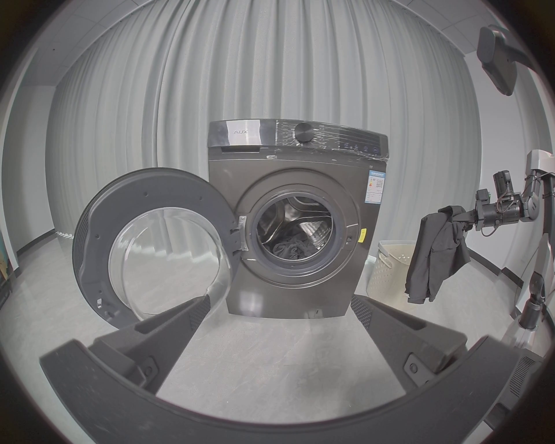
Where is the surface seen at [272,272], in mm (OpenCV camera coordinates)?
(-18, 202, 574)

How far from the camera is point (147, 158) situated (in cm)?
85.3

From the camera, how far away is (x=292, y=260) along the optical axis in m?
0.645

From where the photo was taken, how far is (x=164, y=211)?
0.930ft

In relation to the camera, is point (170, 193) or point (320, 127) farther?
point (320, 127)

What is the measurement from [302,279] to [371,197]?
0.407 metres

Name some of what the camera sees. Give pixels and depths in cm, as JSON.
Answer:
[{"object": "machine", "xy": [301, 220], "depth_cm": 80.3}]

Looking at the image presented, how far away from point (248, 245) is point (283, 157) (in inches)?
12.85

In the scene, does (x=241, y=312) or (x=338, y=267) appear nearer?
(x=338, y=267)

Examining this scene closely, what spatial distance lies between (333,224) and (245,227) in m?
0.311

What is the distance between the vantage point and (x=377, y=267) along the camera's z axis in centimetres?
72.7

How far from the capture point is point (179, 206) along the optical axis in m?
0.307

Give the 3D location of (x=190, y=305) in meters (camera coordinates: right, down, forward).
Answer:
(-0.053, 0.051, 0.076)

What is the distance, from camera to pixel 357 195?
463mm

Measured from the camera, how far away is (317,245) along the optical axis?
81.6 centimetres

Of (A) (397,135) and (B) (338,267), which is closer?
(B) (338,267)

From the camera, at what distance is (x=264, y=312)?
0.652 meters

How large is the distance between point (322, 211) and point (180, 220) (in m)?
0.669
